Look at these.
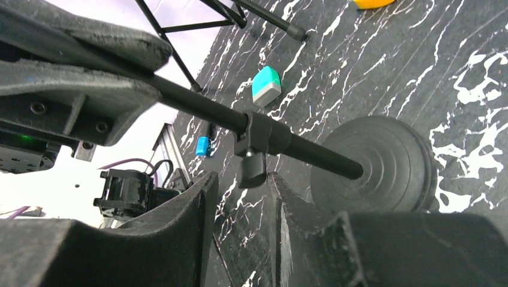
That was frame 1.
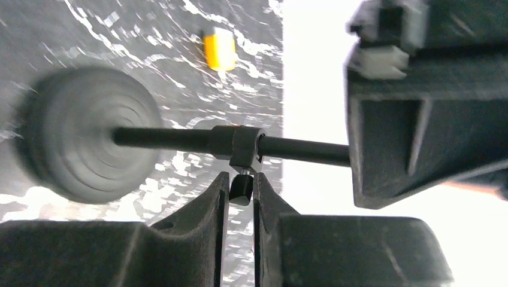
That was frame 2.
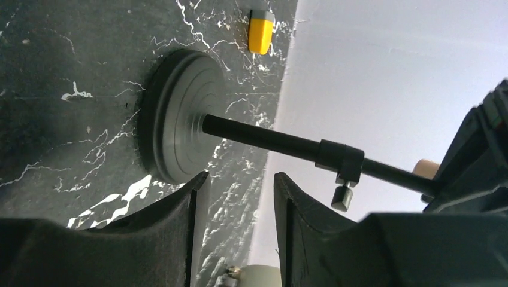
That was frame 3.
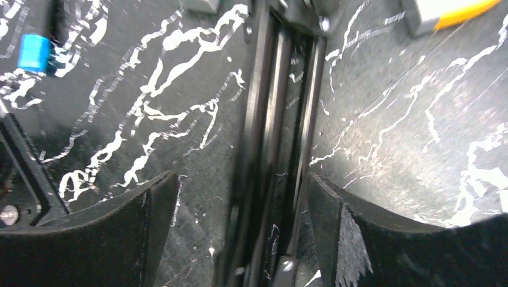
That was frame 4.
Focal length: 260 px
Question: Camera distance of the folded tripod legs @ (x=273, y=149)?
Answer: 7.1 inches

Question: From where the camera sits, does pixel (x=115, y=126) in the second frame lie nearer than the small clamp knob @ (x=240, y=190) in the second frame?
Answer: no

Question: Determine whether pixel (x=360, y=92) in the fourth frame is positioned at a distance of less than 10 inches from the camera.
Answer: yes

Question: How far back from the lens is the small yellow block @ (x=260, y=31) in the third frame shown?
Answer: 12.7 inches

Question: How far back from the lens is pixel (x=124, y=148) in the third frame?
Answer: 6.4 inches

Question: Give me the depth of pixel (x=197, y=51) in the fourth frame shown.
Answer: 8.5 inches

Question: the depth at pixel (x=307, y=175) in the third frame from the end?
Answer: 25.9 inches

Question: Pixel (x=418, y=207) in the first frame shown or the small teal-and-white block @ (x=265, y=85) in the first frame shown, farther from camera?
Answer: the small teal-and-white block @ (x=265, y=85) in the first frame shown

